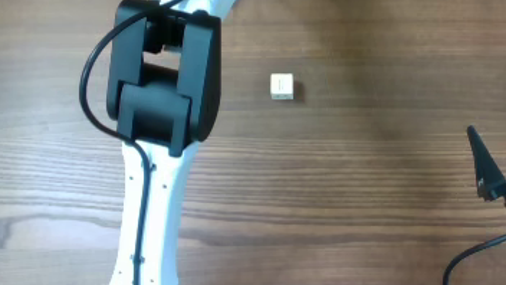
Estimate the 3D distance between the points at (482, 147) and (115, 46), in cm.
38.7
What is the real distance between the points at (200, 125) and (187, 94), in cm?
3.3
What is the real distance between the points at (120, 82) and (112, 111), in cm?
3.0
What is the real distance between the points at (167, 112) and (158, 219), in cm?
11.6
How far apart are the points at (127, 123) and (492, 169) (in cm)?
37.0
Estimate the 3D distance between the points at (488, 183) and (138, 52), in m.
0.370
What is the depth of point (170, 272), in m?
0.700
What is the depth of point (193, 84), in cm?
59.2
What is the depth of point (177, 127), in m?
0.606
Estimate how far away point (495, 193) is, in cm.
67.2
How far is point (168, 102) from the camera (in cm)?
60.3
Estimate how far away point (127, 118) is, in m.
0.612
